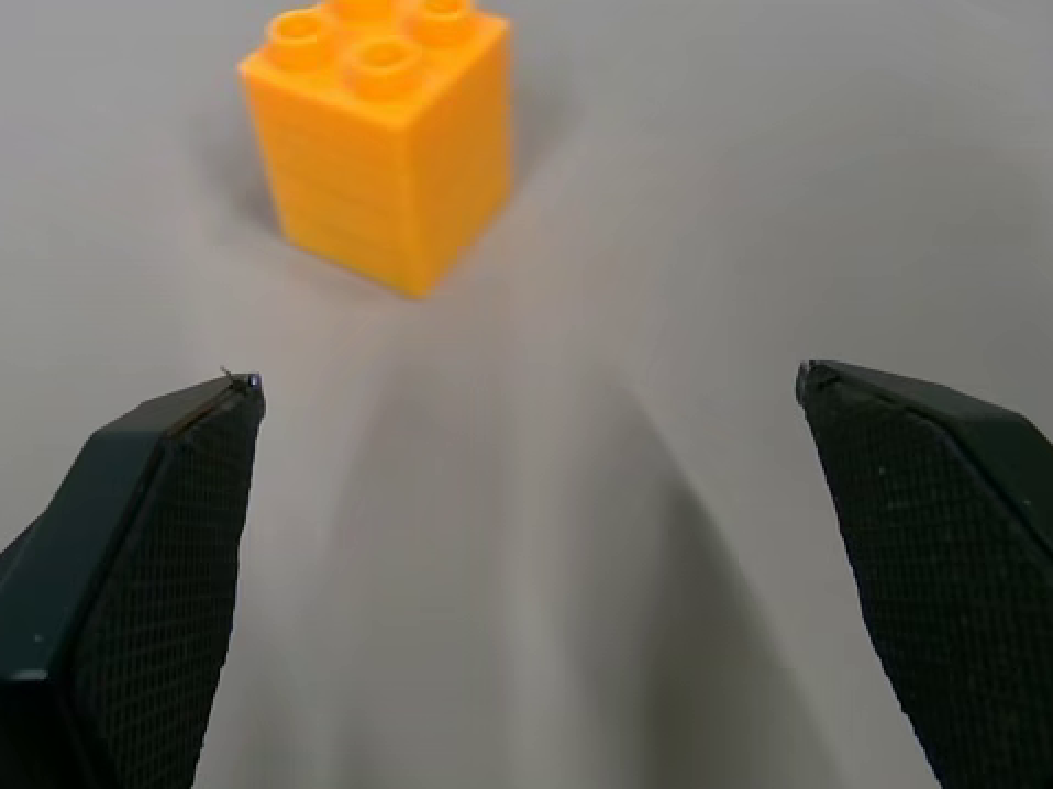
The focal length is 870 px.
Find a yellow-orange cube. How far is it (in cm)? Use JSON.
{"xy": [377, 86], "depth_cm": 13.1}
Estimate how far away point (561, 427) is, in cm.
14.1
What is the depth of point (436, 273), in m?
0.156
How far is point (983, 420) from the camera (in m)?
0.073
